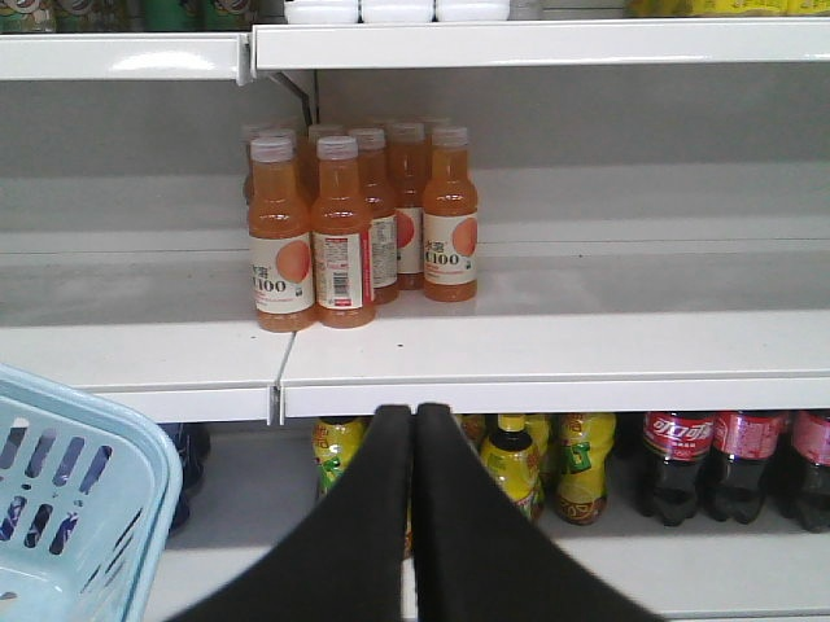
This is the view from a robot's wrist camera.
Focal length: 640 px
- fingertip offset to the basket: Left 0.191 meters / down 0.171 meters / forward 0.227 meters.
